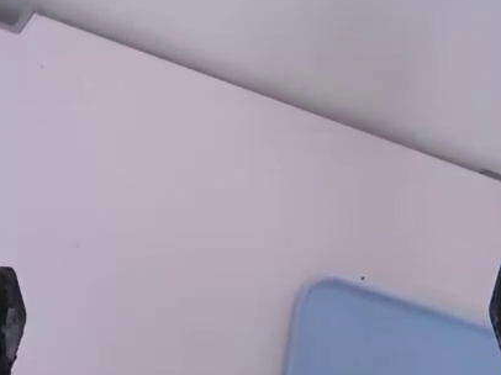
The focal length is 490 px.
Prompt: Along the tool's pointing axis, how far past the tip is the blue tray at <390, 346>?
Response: Around 214 millimeters forward.

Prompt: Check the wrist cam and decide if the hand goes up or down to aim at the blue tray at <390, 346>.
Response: Down from the camera's view.

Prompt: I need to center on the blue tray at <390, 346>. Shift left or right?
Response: Going by the photo, right.

